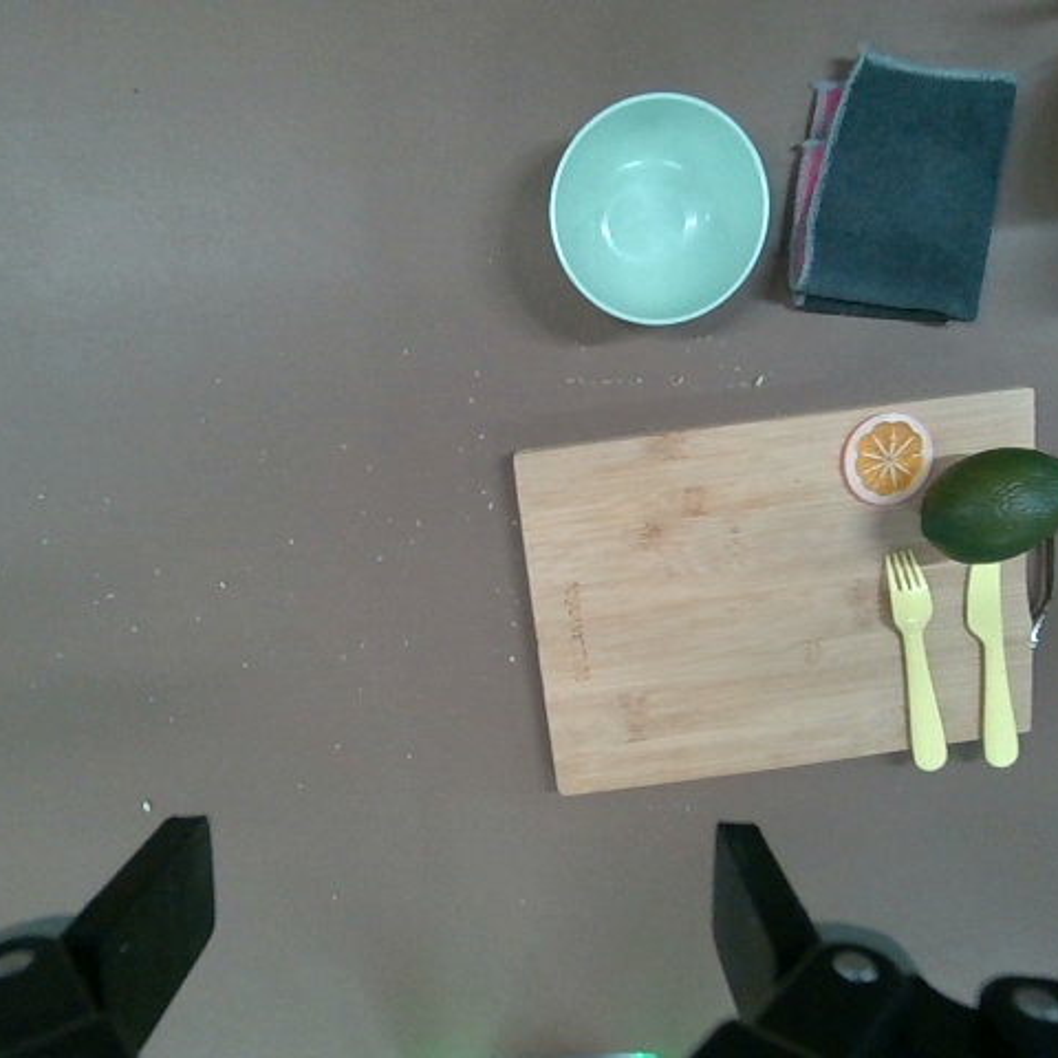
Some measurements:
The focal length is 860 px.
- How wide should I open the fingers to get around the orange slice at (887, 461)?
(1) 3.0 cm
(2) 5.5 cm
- (2)
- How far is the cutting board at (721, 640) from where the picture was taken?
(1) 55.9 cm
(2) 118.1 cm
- (1)
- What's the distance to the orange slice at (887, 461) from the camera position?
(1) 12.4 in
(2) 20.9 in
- (2)
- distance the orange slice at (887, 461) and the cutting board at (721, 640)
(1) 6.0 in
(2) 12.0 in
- (1)
